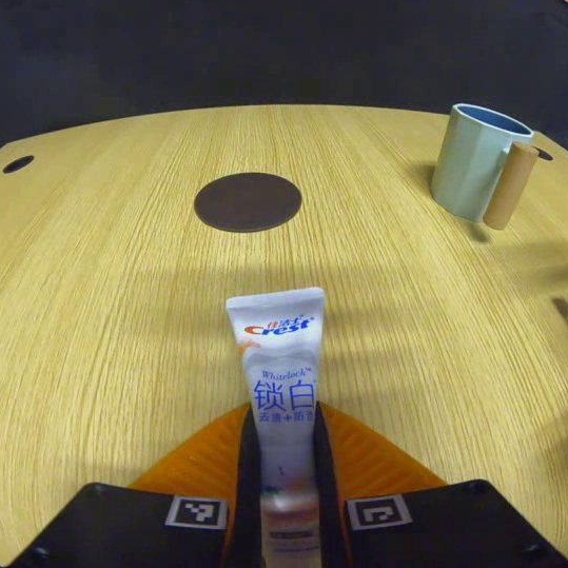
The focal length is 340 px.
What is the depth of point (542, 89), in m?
0.41
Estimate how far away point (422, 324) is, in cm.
18.4
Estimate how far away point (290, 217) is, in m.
0.25
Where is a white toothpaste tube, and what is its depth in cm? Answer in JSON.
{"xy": [282, 399], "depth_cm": 12.6}
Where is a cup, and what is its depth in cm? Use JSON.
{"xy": [484, 131], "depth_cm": 20.1}
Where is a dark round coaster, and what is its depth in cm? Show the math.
Location: (246, 201)
Endpoints: (194, 202), (301, 202)
Apparent size = 301 - 194 = 107 px
Real size: about 8.8 cm
Distance from the camera = focal length * real size / apparent size = 340 * 8.8 / 107 = 28.0 cm
